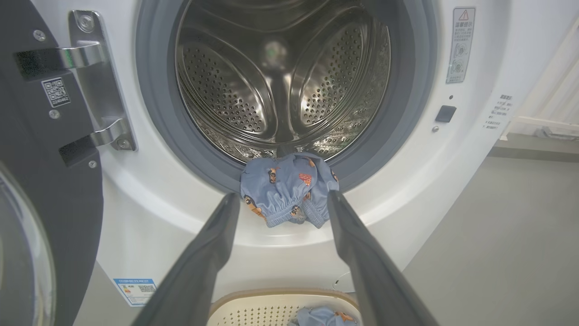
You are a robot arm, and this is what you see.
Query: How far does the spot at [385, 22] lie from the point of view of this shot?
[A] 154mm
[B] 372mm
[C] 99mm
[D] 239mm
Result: D
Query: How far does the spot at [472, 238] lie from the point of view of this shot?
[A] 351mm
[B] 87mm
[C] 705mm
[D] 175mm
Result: C
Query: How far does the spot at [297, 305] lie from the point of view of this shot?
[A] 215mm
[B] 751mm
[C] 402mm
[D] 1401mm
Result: C
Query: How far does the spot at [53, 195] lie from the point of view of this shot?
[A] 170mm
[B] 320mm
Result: A
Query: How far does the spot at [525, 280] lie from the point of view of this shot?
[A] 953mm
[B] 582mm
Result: B
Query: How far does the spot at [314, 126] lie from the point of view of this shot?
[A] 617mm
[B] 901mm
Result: A
